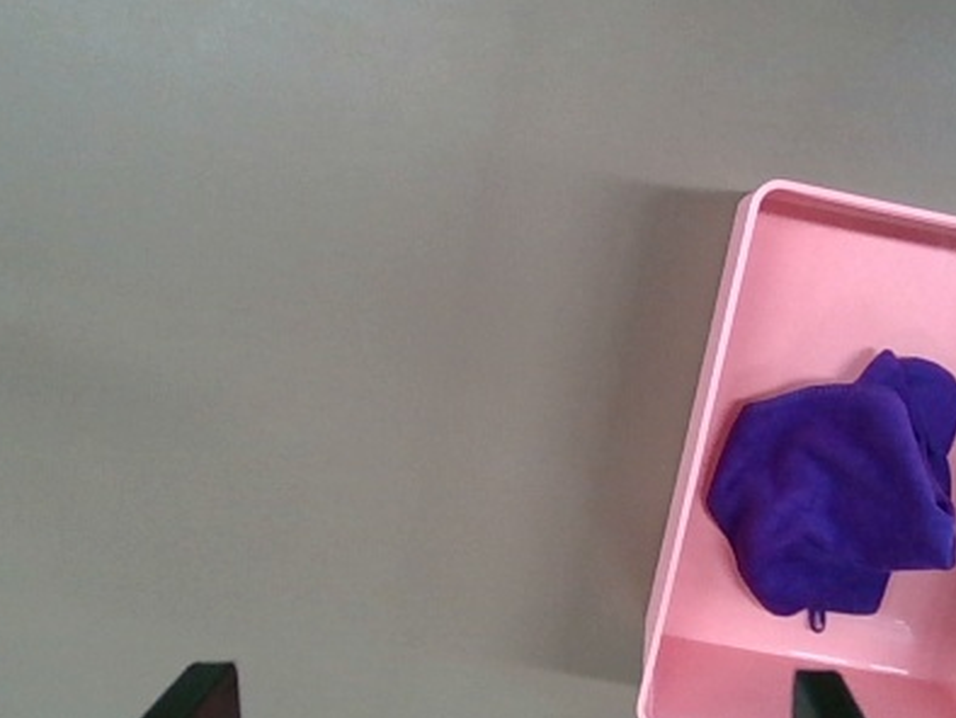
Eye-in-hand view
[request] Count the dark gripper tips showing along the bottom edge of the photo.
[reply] Two
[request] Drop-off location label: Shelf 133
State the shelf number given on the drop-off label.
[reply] Shelf 133
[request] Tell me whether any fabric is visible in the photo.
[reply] Yes, there is.
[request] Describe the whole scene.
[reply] A pink bin sits on a plain grey surface at the right side of the view, partly cut off by the edge. A crumpled purple cloth with a small loop lies inside it. The dark tips of the gripper show at the bottom edge.
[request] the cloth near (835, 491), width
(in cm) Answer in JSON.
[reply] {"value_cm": 14.8}
